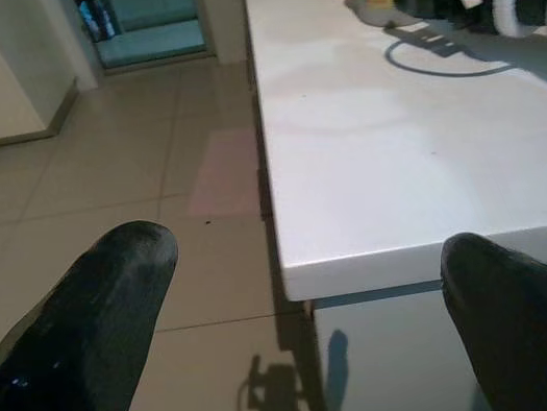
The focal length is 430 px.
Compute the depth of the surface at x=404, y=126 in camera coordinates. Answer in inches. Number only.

12.2

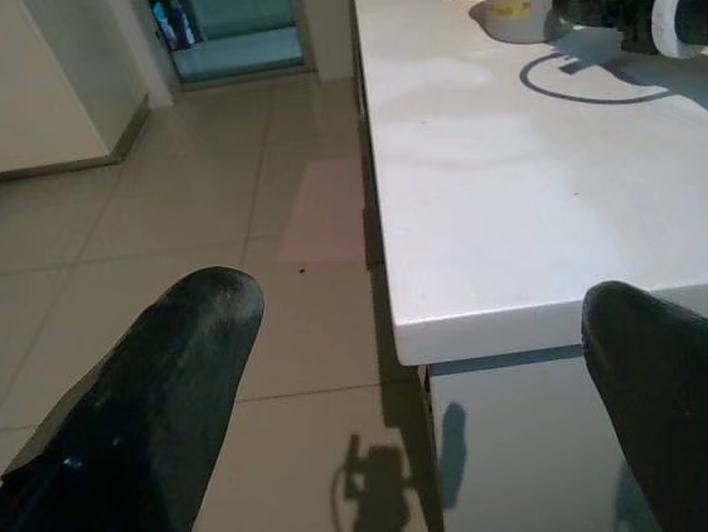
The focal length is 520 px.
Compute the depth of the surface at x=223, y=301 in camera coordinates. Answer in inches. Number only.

3.4

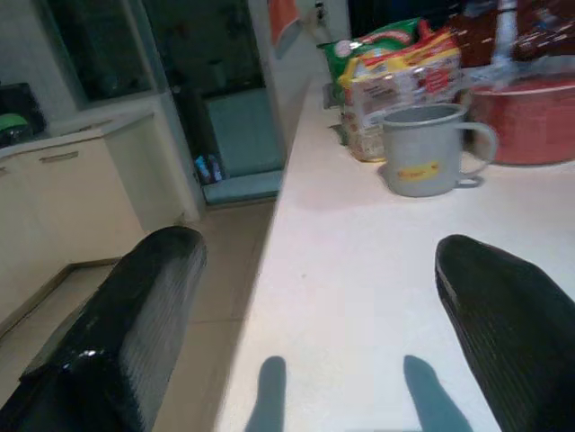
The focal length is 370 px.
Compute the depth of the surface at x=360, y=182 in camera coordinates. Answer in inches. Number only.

17.6

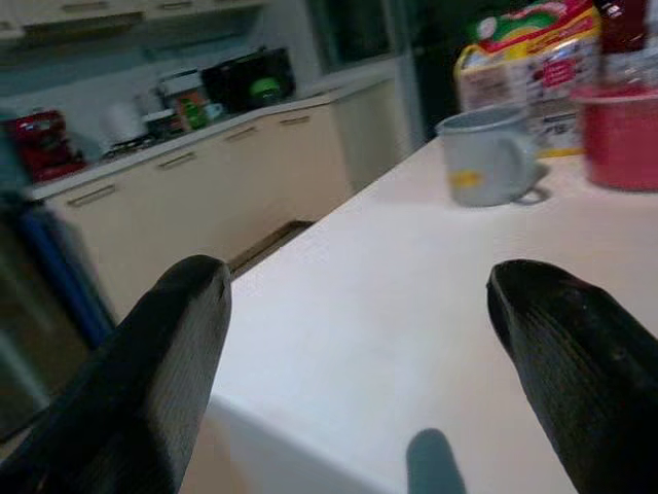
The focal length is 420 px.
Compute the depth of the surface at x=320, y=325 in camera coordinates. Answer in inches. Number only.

11.6

